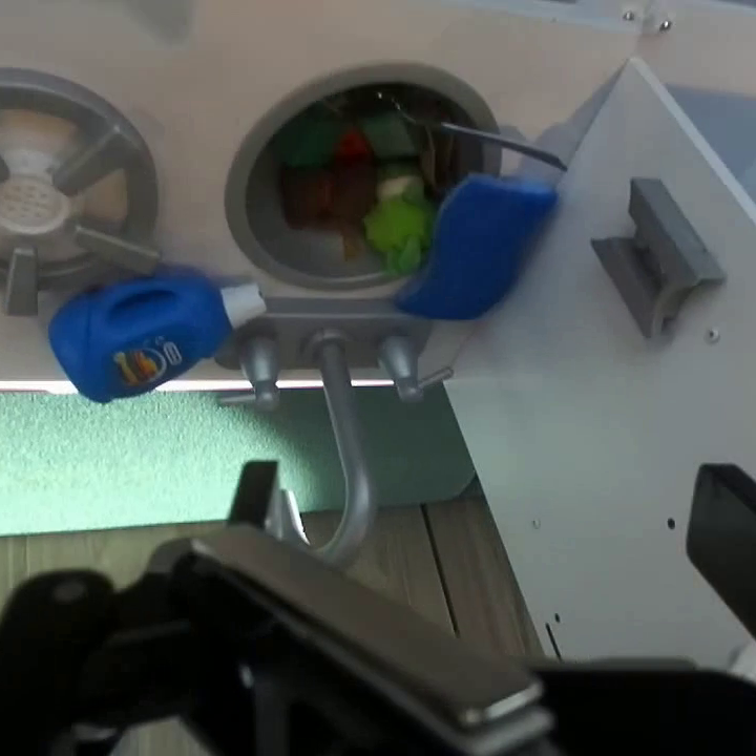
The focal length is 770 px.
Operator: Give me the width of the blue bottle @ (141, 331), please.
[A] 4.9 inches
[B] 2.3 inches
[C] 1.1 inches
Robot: B
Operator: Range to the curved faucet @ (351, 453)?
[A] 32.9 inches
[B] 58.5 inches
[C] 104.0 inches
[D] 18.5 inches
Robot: D
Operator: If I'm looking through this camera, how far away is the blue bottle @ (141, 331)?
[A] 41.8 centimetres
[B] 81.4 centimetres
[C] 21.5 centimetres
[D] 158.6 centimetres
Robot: A
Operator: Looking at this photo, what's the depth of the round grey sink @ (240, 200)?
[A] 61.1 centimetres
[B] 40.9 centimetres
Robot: B
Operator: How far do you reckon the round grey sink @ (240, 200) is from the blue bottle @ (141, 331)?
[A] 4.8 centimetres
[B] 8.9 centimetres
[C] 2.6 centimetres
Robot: B
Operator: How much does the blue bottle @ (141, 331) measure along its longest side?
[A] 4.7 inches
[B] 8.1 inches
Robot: A
